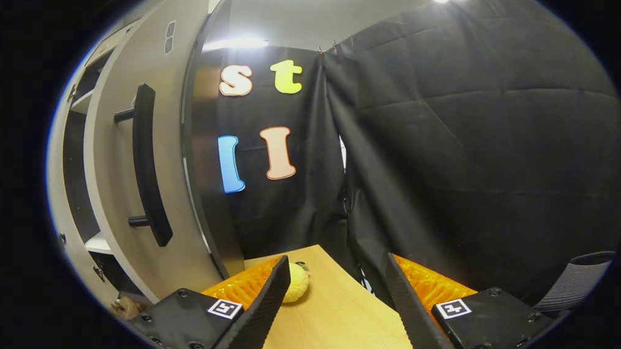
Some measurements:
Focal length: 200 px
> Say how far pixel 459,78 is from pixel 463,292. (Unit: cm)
about 72.1 cm
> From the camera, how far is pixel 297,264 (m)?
about 0.646 m
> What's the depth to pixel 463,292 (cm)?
about 6.3 cm
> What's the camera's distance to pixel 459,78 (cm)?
about 44.5 cm
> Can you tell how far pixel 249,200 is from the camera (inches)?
about 37.1 in
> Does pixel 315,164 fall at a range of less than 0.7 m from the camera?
no
